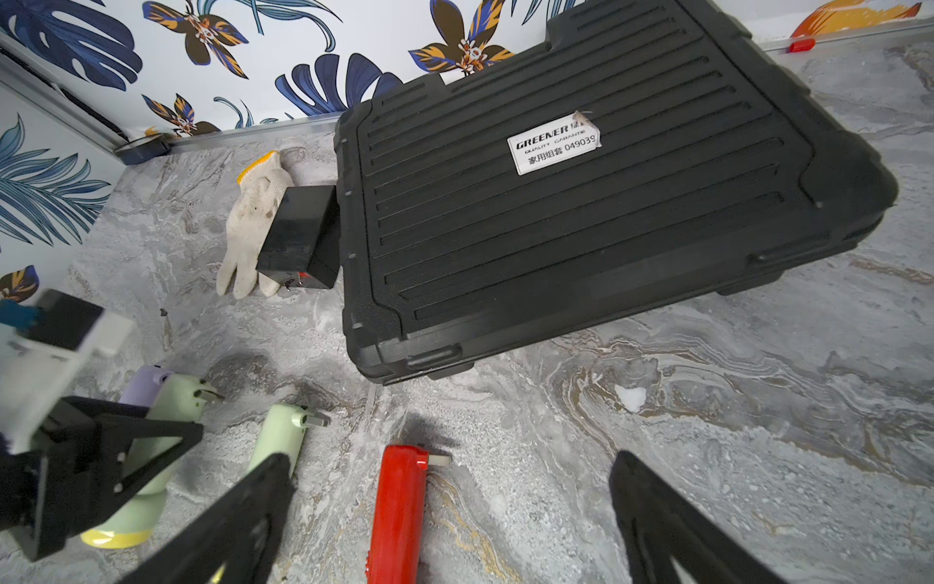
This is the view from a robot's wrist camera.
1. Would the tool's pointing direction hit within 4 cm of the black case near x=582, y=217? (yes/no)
No
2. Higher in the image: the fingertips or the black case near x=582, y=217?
The black case near x=582, y=217
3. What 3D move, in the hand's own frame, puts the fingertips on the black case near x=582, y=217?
9.0 cm to the right, 2.5 cm up, 16.6 cm forward
